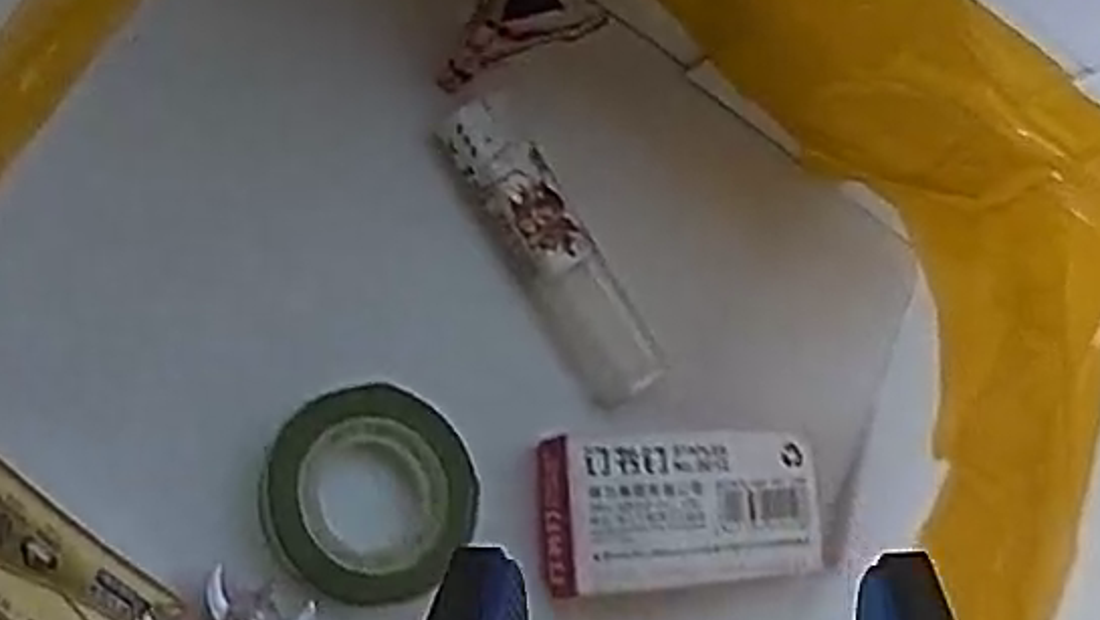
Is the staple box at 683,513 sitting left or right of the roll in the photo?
right
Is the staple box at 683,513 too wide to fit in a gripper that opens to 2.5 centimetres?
yes
